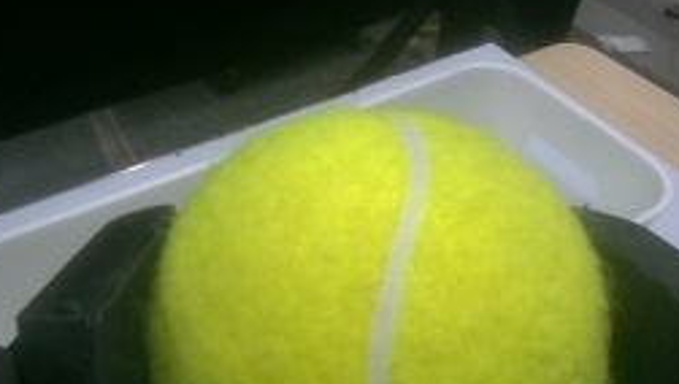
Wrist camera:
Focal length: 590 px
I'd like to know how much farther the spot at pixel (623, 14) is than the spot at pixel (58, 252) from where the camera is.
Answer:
About 66.3 inches
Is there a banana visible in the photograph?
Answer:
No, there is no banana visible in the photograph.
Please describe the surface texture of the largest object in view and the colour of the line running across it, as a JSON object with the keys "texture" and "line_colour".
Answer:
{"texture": "fuzzy", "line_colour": "white"}
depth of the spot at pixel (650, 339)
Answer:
About 3.0 inches
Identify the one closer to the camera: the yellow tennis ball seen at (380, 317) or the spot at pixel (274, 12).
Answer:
The yellow tennis ball seen at (380, 317)
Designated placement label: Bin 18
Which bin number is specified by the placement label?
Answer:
The placement label specifies bin 18.
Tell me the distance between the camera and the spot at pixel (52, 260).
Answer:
About 7.4 inches
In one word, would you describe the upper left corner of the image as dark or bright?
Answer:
Dark
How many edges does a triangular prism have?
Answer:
Nine edges
